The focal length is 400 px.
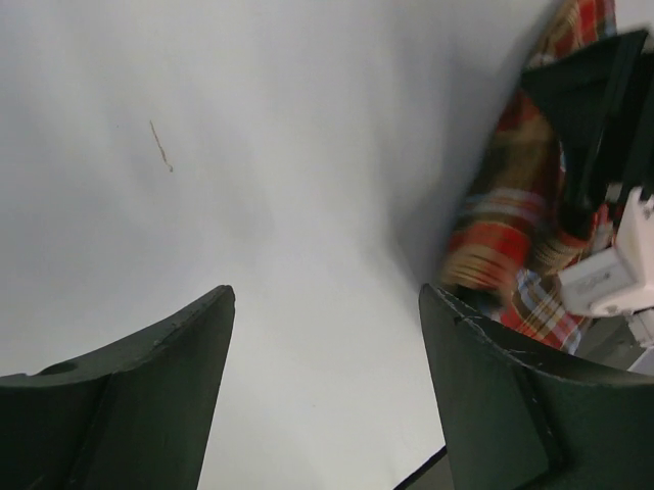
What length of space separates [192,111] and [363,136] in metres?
0.104

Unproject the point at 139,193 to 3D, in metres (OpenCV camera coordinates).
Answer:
(-0.091, -0.027, 0.187)

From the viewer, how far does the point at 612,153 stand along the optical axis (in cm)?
20.6

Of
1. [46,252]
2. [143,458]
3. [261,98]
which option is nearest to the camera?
[143,458]

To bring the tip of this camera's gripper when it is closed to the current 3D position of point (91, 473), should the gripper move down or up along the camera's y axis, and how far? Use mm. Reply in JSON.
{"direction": "down", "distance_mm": 20}

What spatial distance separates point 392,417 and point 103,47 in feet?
0.983

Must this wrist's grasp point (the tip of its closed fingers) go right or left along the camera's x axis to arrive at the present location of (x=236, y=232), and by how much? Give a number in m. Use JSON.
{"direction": "left", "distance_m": 0.049}

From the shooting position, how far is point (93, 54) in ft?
0.550

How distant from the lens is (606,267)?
0.705 feet

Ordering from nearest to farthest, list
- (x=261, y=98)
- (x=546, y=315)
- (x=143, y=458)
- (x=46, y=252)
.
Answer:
(x=143, y=458) → (x=46, y=252) → (x=261, y=98) → (x=546, y=315)

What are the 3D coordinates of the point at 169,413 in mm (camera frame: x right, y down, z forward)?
(-36, 38, 89)

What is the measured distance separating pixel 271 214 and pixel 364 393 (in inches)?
5.96

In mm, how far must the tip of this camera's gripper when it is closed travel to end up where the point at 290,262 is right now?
89

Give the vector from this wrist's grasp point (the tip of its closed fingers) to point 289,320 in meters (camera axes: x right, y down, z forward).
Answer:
(-0.023, 0.026, 0.093)

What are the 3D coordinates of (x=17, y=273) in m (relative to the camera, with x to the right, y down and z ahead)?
(-0.135, 0.010, 0.168)

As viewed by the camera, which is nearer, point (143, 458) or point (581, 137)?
point (143, 458)

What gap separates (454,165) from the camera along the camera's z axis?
291 mm

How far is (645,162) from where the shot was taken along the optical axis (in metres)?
0.197

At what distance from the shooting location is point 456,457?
0.356 ft

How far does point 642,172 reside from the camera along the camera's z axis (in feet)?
0.648

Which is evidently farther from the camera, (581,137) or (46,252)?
(581,137)

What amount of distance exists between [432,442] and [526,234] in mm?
202

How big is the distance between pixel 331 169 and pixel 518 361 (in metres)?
0.180

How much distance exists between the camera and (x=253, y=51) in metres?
0.202

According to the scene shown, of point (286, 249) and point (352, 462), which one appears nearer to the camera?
point (286, 249)

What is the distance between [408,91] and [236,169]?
0.129 meters

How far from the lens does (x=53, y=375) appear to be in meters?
0.069
